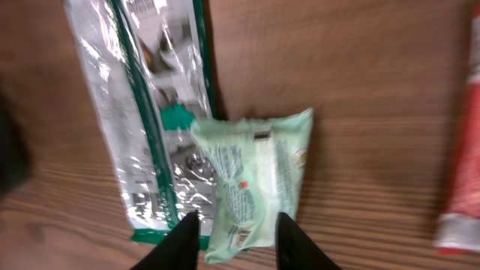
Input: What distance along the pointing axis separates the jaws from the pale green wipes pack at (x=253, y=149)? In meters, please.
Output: 0.065
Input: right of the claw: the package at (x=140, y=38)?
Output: no
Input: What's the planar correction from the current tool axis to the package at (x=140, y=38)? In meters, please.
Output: 0.077 to the left, then 0.061 up
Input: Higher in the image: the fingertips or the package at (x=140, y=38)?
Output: the package at (x=140, y=38)
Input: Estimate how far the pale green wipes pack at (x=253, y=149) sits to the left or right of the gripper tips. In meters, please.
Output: 0.010 to the right
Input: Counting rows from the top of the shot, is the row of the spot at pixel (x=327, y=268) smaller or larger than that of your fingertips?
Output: larger
